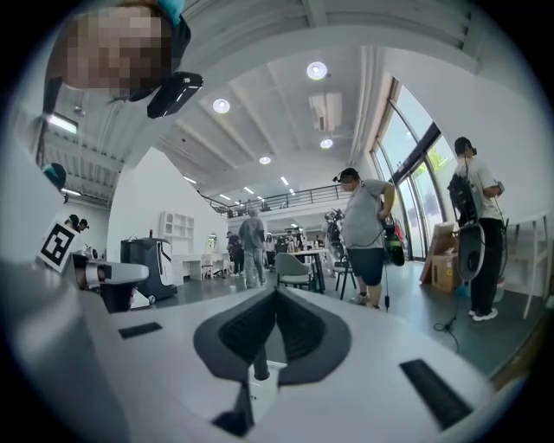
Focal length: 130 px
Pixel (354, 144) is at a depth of 4.85 meters.
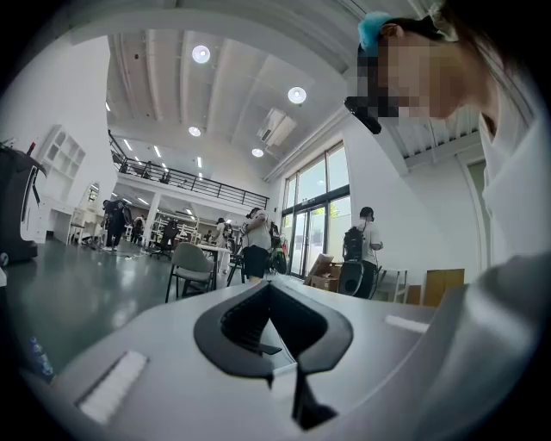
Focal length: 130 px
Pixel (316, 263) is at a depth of 2.38 meters.
